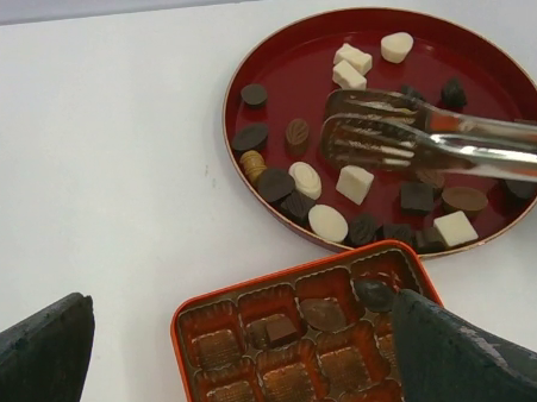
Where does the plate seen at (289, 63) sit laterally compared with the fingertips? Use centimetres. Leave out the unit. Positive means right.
4.9
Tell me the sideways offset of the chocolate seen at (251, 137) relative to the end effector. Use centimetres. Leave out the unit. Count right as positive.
0.8
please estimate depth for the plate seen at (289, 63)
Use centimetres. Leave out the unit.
53.7
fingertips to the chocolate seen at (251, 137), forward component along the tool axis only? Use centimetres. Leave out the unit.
29.4
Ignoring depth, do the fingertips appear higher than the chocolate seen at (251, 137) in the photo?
no
